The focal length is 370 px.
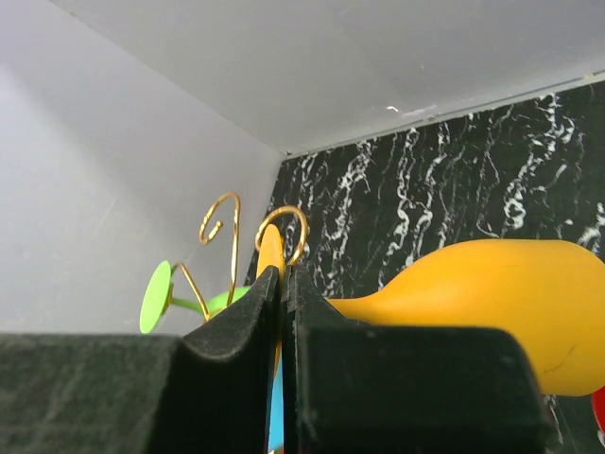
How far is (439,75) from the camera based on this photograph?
22.86 inches

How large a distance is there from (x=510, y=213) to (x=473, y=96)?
0.716ft

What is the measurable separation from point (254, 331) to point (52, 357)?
0.049m

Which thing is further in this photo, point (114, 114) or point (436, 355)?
point (114, 114)

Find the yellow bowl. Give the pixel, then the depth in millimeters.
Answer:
(492, 303), 167 millimeters

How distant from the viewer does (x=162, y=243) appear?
766 millimetres

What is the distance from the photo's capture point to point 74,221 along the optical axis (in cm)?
66.1

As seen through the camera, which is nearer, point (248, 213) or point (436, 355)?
point (436, 355)

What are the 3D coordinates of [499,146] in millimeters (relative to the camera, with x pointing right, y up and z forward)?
(284, 122, 534)

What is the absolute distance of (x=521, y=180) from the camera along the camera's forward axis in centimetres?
49.1

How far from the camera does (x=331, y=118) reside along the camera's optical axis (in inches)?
30.25

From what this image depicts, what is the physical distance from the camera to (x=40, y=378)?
0.031 meters

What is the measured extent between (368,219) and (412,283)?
481mm

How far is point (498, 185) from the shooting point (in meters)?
0.512

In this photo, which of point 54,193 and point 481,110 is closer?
point 481,110

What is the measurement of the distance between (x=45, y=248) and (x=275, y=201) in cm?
47.0

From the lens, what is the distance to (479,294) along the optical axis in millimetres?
169

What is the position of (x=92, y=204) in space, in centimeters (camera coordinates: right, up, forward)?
(-38.9, 4.8, 68.1)

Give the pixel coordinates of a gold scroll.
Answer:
(303, 227)
